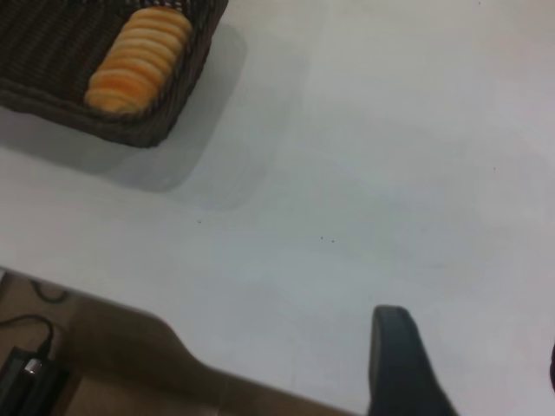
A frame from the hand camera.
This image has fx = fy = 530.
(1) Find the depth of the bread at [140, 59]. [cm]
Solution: Estimated at 42.8 centimeters.
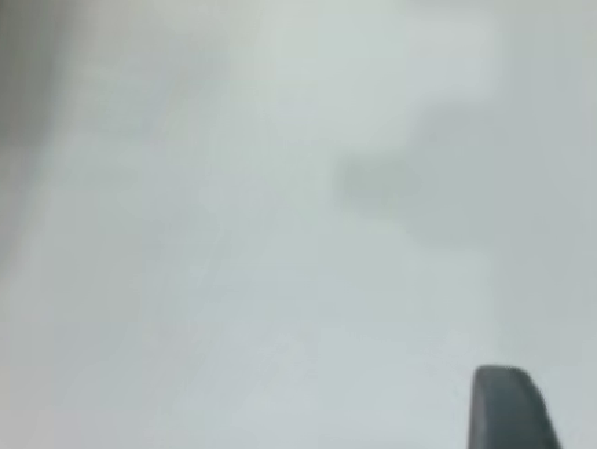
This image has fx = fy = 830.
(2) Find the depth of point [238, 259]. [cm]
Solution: Estimated at 36.0 centimeters.
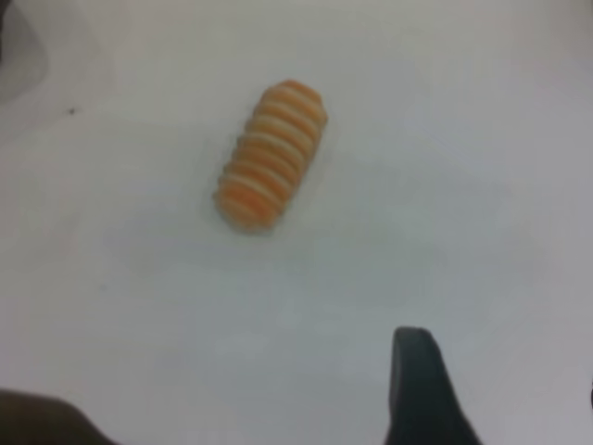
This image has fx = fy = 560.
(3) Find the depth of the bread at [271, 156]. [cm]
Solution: Estimated at 46.1 centimeters.
